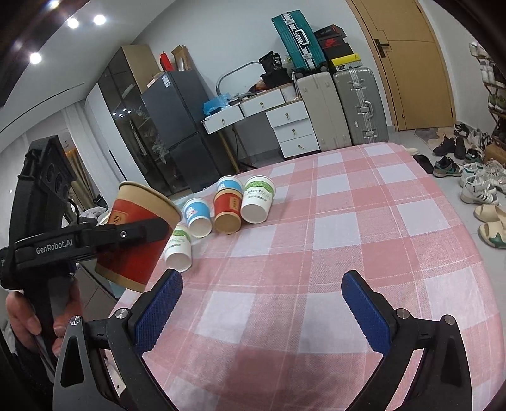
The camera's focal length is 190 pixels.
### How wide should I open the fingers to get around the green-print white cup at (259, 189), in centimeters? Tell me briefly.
Approximately 5.8 centimeters.

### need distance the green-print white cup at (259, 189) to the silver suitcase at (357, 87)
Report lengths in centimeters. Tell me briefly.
Straight line: 147.0 centimeters.

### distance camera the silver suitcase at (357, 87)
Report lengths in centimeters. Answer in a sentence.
It's about 115.2 centimeters away.

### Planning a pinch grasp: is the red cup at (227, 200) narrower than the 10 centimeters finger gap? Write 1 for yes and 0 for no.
1

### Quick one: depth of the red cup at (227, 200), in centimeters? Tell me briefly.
40.2 centimeters.

